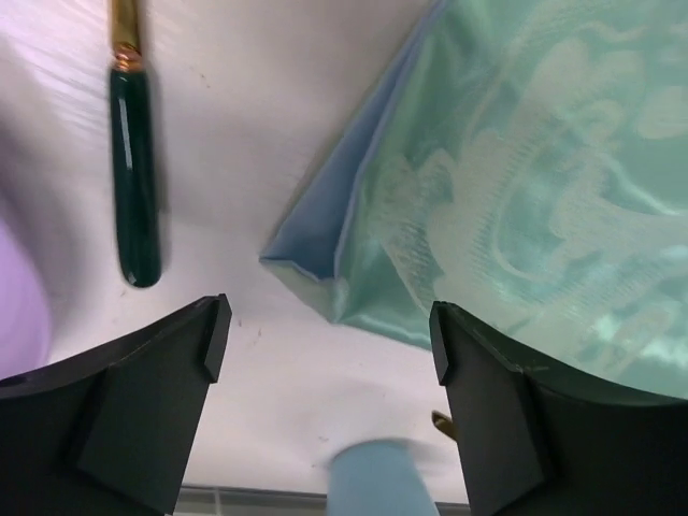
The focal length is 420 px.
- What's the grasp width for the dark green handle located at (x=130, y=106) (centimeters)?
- 1.2 cm
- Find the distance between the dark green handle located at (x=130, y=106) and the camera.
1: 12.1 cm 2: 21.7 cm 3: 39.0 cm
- 1
